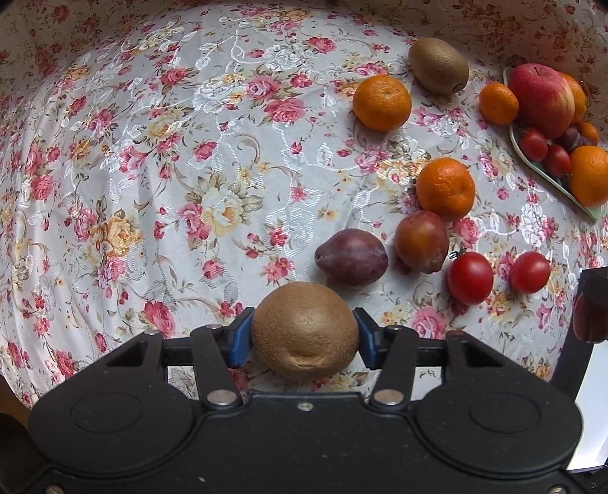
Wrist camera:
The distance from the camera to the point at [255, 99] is 0.195 m.
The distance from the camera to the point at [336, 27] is 0.217 m.
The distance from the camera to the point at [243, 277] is 0.173 m.
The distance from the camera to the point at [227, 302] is 0.170 m.
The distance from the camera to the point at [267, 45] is 0.207 m.
